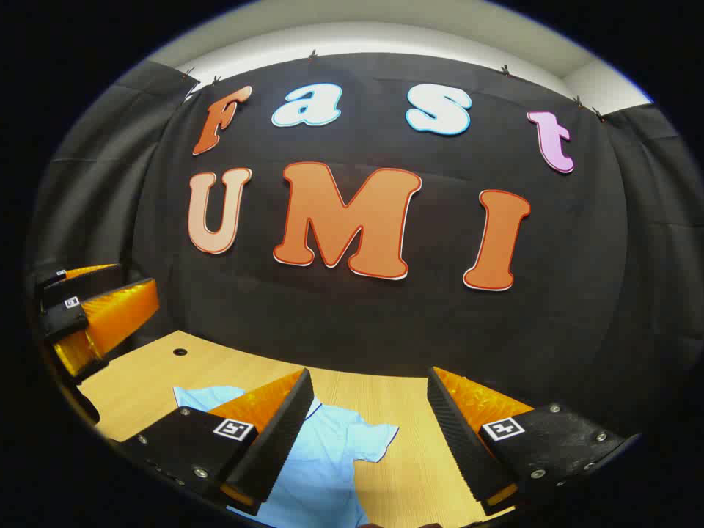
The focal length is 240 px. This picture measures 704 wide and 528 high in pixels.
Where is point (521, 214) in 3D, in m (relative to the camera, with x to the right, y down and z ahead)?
(0.453, -0.157, 0.503)

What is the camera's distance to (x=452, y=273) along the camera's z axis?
0.559 m

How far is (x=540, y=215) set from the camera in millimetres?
494

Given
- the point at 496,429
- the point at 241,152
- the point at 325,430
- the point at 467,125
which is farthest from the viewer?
the point at 241,152

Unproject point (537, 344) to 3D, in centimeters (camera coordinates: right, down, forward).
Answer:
(57.5, 28.1, 52.3)

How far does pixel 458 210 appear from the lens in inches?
21.00

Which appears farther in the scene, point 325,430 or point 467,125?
point 467,125

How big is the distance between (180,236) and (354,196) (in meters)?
0.627

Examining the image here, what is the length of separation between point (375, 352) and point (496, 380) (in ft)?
1.426

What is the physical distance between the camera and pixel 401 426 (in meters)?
0.410

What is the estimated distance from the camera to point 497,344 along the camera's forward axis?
0.575 m

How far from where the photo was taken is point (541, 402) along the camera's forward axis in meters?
0.446

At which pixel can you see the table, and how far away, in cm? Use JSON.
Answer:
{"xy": [403, 411], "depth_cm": 47.3}

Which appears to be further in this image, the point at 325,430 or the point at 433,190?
the point at 433,190

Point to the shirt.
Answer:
(329, 455)

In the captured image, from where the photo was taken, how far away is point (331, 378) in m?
0.628

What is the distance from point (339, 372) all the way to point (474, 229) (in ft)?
2.009

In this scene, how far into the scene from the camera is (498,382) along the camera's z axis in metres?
0.574

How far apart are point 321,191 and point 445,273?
393 millimetres
